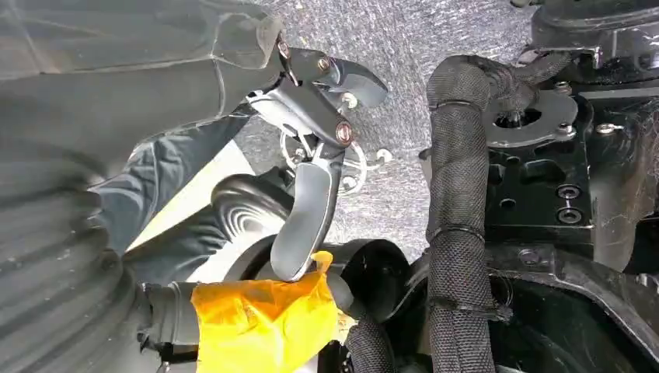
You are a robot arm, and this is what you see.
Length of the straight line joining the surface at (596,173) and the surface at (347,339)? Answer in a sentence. distance from the surface at (596,173) to the surface at (347,339) is roughly 14.2 cm
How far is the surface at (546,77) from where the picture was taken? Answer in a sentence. The range from the camera to the surface at (546,77) is 20.0 cm.
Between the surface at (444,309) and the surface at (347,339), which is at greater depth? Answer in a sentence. Comparing how far the surface at (444,309) and the surface at (347,339) are from the camera, the farther is the surface at (347,339).
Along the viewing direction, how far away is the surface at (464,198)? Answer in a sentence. The camera's distance to the surface at (464,198) comes out to 12.6 cm.
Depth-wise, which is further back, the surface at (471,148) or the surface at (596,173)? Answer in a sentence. Comparing how far the surface at (471,148) and the surface at (596,173) are from the camera, the farther is the surface at (596,173).
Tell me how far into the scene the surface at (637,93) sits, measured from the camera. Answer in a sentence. By my estimate, the surface at (637,93) is 18.4 cm from the camera.
